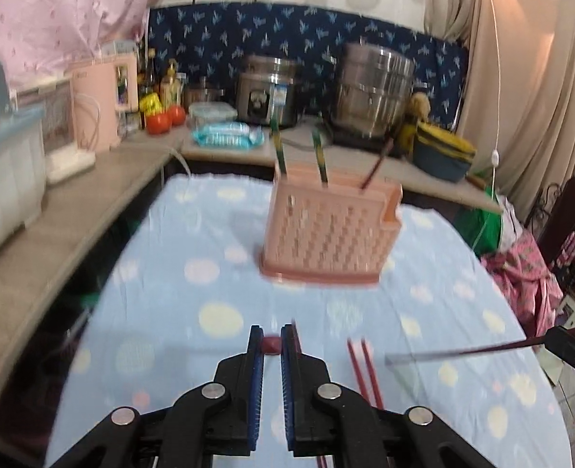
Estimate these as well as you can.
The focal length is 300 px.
camera-to-point at (x=479, y=144) distance: 1.134 meters.
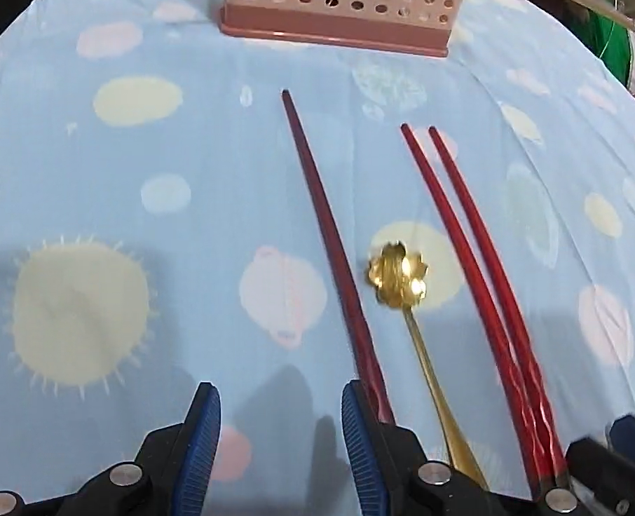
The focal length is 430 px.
camera-to-point at (x=530, y=90) distance: 0.318 meters.
